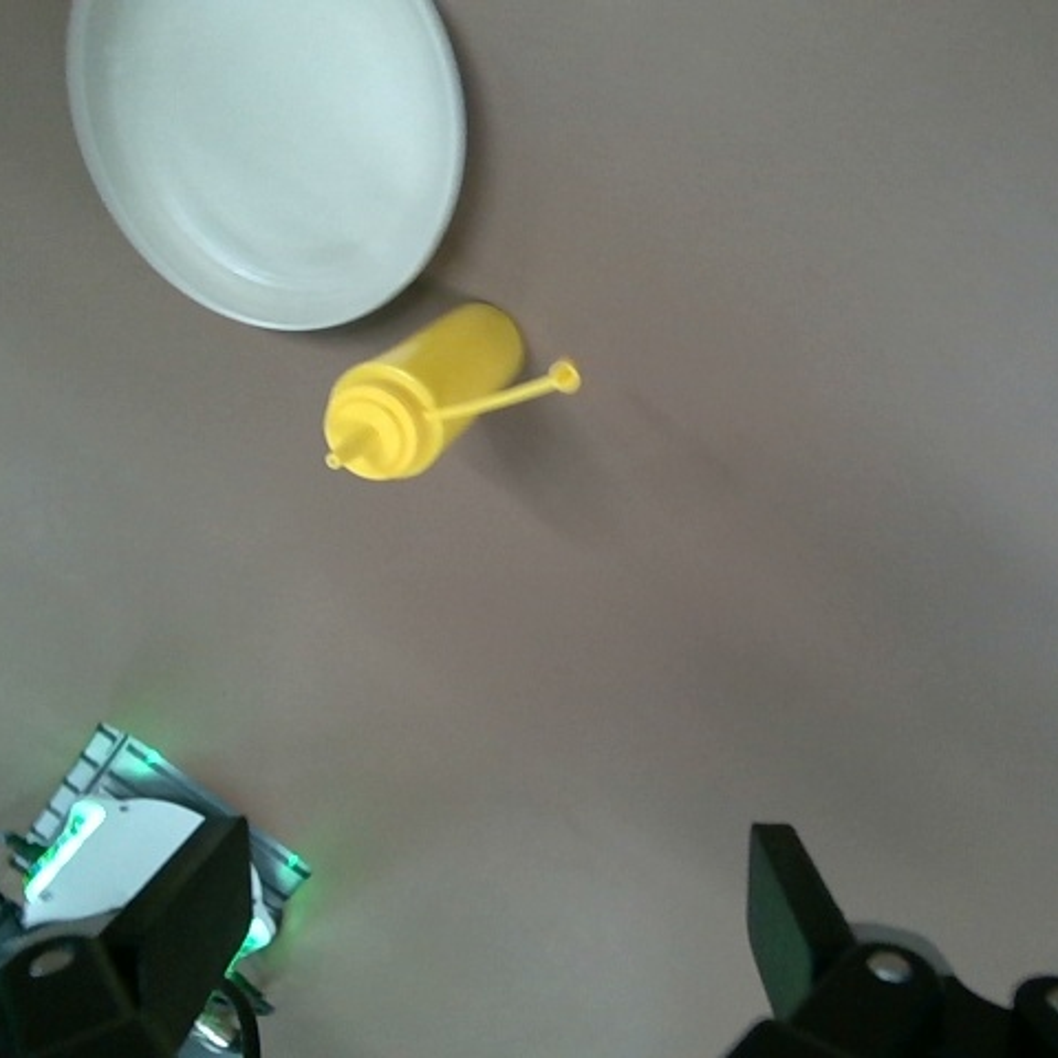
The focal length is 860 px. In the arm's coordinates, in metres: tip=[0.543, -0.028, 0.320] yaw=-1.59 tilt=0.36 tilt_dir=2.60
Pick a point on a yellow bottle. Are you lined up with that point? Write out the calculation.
Yellow bottle: pixel (397, 408)
Where the gripper would land: (647, 397)
Gap right in the image ≈ -0.083 m
Gap up in the image ≈ 0.031 m
Image right, in the arm's axes = (cos(yaw), sin(yaw)) = (cos(-1.59), sin(-1.59)) = (-0.019, -1.000)
Image up, in the arm's axes = (-sin(yaw), cos(yaw)) = (1.000, -0.019)
Move = gap right × image right + gap up × image up = -0.083 × (-0.019, -1.000) + 0.031 × (1.000, -0.019) = (0.033, 0.082) m
New position = tip + move = (0.543, -0.028) + (0.033, 0.082) = (0.576, 0.054) m
Distance to move = √(0.033² + 0.082²) = 0.088 m
Lined up (within 0.02 m)? 0.088 ≥ 0.02, so no
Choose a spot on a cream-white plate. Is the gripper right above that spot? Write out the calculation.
Cream-white plate: pixel (272, 144)
Where the gripper would land: (647, 397)
Gap right in the image ≈ -0.193 m
Gap up in the image ≈ 0.124 m
Image right, in the arm's axes = (cos(yaw), sin(yaw)) = (cos(-1.59), sin(-1.59)) = (-0.019, -1.000)
Image up, in the arm's axes = (-sin(yaw), cos(yaw)) = (1.000, -0.019)
Move = gap right × image right + gap up × image up = -0.193 × (-0.019, -1.000) + 0.124 × (1.000, -0.019) = (0.128, 0.191) m
New position = tip + move = (0.543, -0.028) + (0.128, 0.191) = (0.671, 0.163) m
Distance to move = √(0.128² + 0.191²) = 0.230 m
Lined up (within 0.02 m)? 0.230 ≥ 0.02, so no
